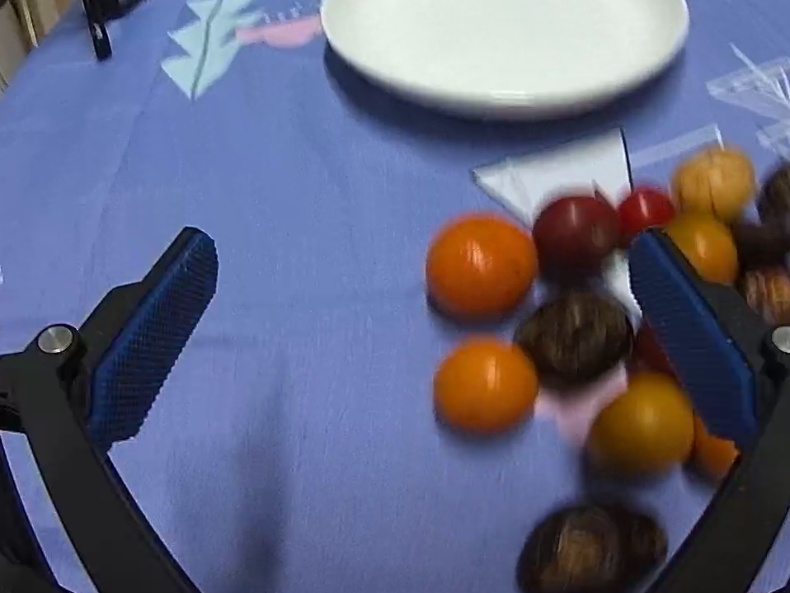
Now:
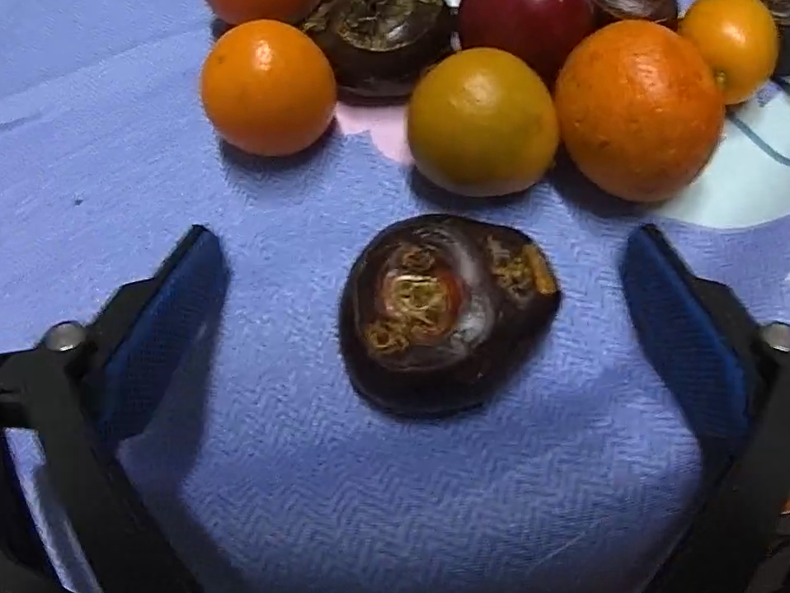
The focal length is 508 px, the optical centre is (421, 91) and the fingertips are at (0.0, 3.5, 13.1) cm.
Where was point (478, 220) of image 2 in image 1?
[629, 507]
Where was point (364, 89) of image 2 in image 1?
[553, 378]
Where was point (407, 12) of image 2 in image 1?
[601, 339]
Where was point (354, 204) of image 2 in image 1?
[537, 475]
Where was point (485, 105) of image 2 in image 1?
[650, 427]
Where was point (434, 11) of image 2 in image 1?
[621, 338]
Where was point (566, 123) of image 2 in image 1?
[701, 436]
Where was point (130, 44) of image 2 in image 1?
[344, 297]
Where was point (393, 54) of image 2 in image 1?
[585, 369]
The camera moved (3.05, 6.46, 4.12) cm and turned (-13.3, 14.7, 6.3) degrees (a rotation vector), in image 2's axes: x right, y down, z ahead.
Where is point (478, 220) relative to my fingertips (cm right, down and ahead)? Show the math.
In image 1: (629, 507)
Lens distortion: too large to triangulate
Depth by eye ≈ 12.6 cm
Right of the camera = (x - centre x) · depth / focal length = (478 - 421) · 12.6 / 508 = 1.4 cm
Down from the camera = (y - centre y) · depth / focal length = (220 - 91) · 12.6 / 508 = 3.2 cm
Offset = (right, down, depth) - fingertips = (1.4, 3.2, 12.6) - (0.0, 3.5, 13.1) = (1.4, -0.3, -0.5) cm
If I closed now, would that point be between the fingertips? yes
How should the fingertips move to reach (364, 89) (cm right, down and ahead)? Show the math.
In image 1: (553, 378)
Lens distortion: too large to triangulate
Depth by eye ≈ 14.5 cm
Right of the camera = (x - centre x) · depth / focal length = (364 - 421) · 14.5 / 508 = -1.6 cm
Down from the camera = (y - centre y) · depth / focal length = (89 - 91) · 14.5 / 508 = -0.1 cm
Offset = (right, down, depth) - fingertips = (-1.6, -0.1, 14.5) - (0.0, 3.5, 13.1) = (-1.6, -3.6, 1.4) cm
If I closed now, would that point be between the fingertips? no
